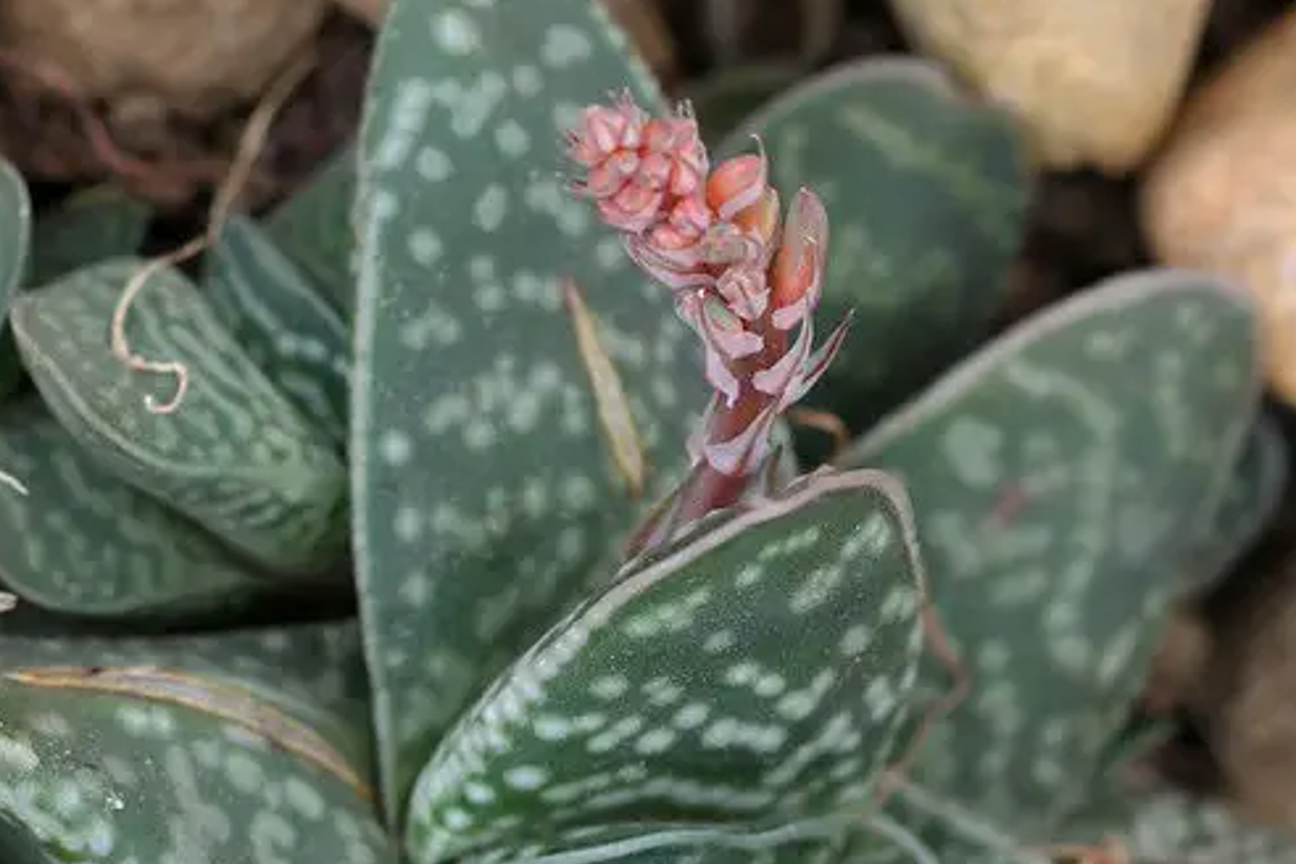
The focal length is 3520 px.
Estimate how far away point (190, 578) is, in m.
0.36
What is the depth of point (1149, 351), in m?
0.37
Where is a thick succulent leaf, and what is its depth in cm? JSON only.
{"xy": [493, 320], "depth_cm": 34.2}
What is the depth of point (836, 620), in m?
0.32
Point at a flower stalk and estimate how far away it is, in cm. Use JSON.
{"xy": [715, 280], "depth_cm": 27.6}
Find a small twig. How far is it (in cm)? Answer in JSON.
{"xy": [206, 233], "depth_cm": 39.3}
